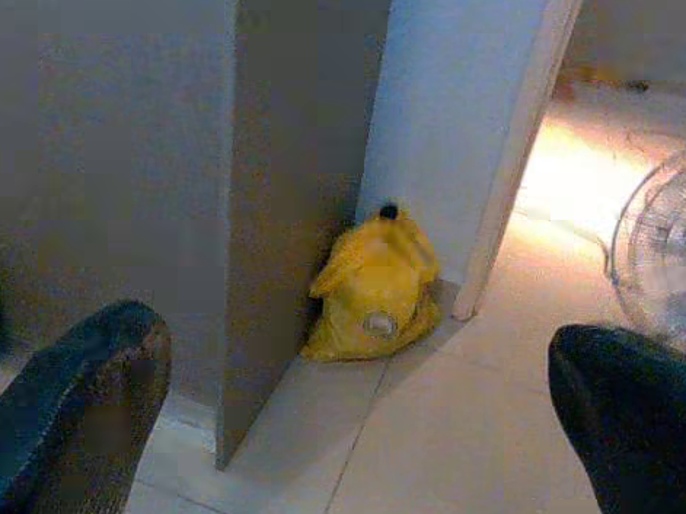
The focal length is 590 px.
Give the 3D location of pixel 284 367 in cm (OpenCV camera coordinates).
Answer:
(-11.1, 20.9, 110.5)

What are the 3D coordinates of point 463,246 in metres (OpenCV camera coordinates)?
(0.245, -0.020, 1.223)

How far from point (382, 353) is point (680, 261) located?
23.74 inches

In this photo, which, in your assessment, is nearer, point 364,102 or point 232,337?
point 232,337

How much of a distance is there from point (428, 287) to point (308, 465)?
1.570 ft

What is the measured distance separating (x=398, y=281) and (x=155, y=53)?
2.066 ft

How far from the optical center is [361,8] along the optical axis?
2.950ft

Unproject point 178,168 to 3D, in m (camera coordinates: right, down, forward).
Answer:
(-0.192, -0.103, 0.685)

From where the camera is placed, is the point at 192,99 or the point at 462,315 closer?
the point at 192,99

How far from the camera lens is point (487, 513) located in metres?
0.93

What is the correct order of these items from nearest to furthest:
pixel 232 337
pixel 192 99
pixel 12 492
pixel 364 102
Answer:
pixel 12 492, pixel 192 99, pixel 232 337, pixel 364 102

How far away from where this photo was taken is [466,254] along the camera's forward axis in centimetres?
122.7

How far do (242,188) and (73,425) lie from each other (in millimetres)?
659

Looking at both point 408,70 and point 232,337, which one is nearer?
point 232,337

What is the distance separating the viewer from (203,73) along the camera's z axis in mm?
616

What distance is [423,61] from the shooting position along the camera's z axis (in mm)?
1078

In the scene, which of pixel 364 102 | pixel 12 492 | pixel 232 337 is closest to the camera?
pixel 12 492

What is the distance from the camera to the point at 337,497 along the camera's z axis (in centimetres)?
94.4

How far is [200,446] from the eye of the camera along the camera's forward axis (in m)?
1.00

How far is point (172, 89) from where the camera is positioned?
0.64 meters

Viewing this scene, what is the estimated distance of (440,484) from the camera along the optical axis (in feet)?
3.15

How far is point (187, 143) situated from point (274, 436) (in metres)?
0.57

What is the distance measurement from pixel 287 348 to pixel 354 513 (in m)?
0.31
